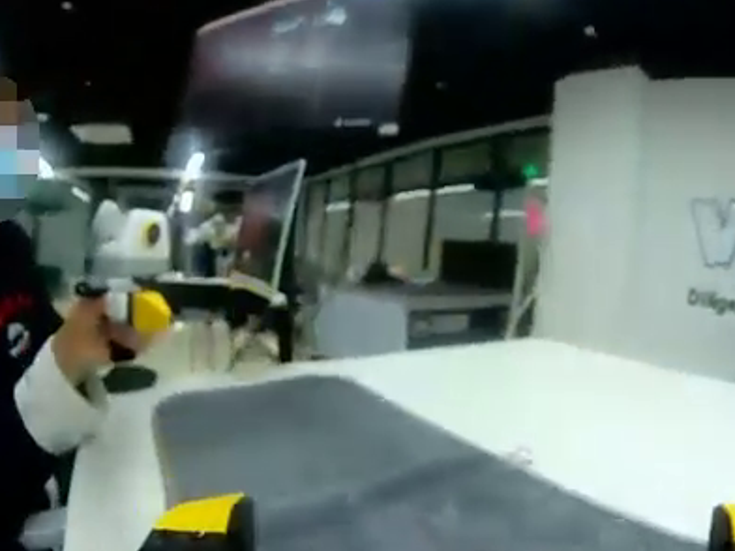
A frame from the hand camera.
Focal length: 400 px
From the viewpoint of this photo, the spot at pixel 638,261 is 220.1 cm away.
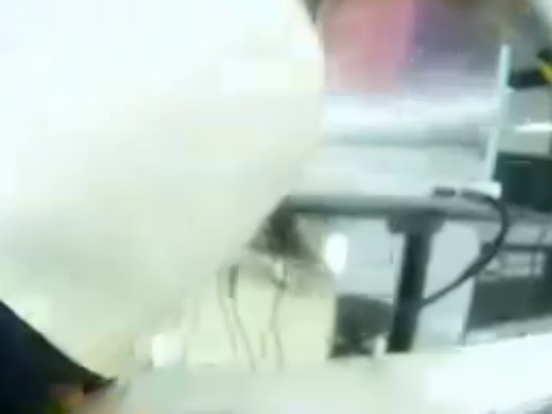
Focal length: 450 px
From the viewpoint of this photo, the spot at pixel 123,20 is 8.5 cm away.
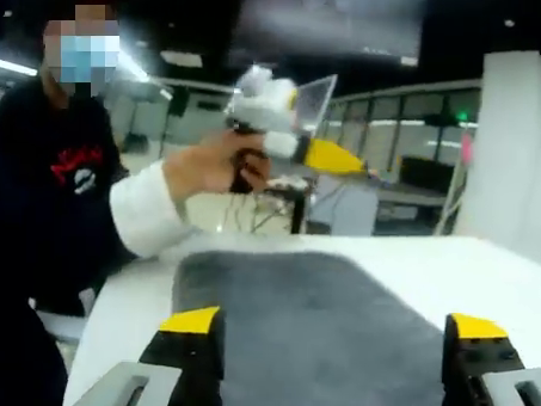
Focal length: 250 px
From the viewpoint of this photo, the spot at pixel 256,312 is 30.1 cm away.
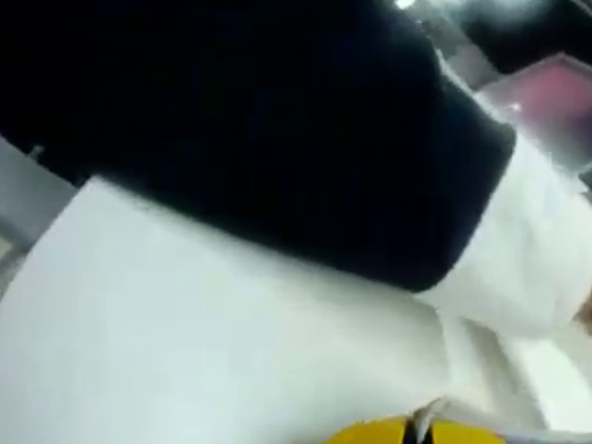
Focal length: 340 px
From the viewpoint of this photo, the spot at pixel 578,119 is 35.7 cm away.
